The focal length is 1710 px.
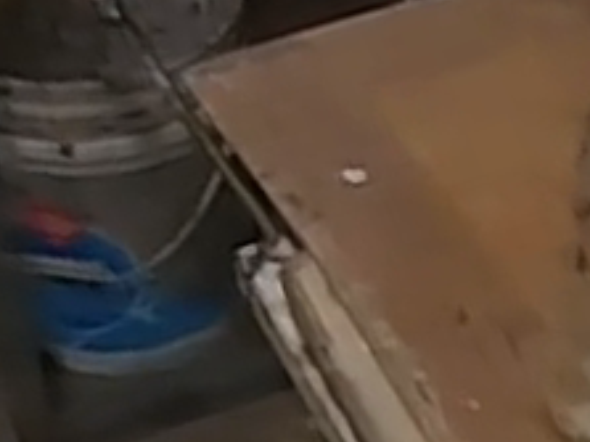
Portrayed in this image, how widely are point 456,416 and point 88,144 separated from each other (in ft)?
3.179

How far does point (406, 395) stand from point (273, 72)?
0.681 feet

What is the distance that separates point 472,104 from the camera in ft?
2.235

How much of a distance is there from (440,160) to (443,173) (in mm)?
11

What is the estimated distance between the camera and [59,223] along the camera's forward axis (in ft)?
5.255

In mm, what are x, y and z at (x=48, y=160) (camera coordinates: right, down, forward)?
(-211, -52, 1496)

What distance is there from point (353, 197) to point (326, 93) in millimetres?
73

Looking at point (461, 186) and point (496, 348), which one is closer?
point (496, 348)

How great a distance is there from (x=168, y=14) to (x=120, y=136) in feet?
0.697

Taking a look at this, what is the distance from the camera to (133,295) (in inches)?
63.55

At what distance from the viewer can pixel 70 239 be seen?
1601mm

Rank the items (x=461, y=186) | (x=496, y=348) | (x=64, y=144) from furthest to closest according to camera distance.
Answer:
1. (x=64, y=144)
2. (x=461, y=186)
3. (x=496, y=348)

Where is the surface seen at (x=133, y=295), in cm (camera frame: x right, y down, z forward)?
(-15.0, 6.9, 161.4)

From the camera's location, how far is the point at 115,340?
5.246ft

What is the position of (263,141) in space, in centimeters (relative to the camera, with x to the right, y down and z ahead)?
(-1.2, -3.1, 67.5)

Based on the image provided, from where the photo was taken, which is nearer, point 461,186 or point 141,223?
point 461,186

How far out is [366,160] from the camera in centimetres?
65.9

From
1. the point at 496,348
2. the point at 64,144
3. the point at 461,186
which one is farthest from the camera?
the point at 64,144

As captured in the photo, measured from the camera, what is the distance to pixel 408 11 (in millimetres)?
753

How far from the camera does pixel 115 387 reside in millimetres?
1594

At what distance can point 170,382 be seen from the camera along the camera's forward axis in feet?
5.300

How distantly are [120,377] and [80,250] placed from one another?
0.123 meters
